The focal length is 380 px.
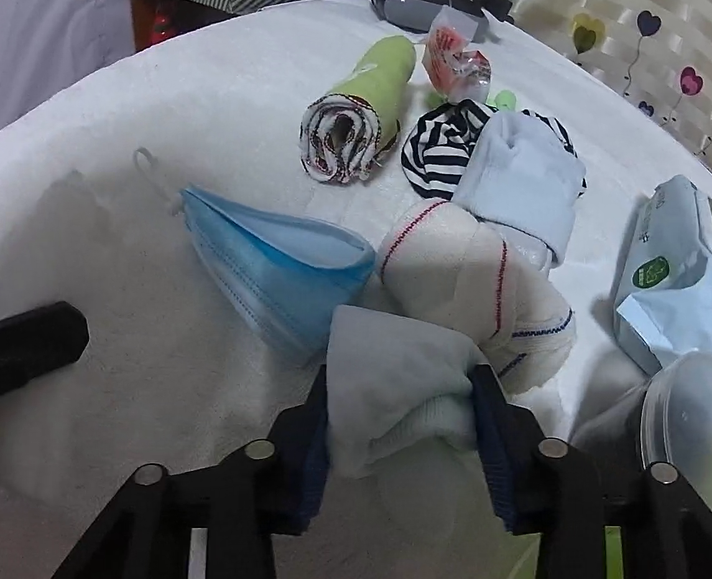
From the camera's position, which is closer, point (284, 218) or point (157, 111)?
point (284, 218)

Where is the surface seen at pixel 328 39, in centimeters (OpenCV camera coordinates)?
(-3.3, -23.4, 30.5)

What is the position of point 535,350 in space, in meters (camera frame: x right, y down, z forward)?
(0.059, 0.021, 0.116)

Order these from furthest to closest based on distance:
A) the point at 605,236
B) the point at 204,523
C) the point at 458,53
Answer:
the point at 605,236 > the point at 458,53 > the point at 204,523

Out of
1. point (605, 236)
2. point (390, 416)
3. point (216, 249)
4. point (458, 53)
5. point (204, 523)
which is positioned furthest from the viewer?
point (605, 236)

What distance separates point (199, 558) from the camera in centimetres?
10.0

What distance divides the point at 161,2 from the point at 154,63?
75.6cm

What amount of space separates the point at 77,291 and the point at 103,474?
0.083 metres

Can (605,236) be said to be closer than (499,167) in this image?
No

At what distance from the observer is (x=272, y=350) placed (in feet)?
0.475

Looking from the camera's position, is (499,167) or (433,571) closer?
(433,571)

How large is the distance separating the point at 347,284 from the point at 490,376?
6.4 cm

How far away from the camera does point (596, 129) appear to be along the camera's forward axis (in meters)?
0.294

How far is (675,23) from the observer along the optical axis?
12.74 inches

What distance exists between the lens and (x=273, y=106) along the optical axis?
0.232m

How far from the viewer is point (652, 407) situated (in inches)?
3.60

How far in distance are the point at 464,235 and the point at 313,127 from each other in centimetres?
9.4

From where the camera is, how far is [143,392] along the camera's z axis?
5.03 inches

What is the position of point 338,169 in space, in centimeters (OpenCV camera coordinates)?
(-1.0, -6.0, 18.6)

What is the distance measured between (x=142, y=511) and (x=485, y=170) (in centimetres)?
17.1

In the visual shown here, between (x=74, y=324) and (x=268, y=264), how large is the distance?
73mm

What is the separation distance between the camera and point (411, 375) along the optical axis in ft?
0.333

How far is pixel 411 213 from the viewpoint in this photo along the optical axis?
13.5 centimetres
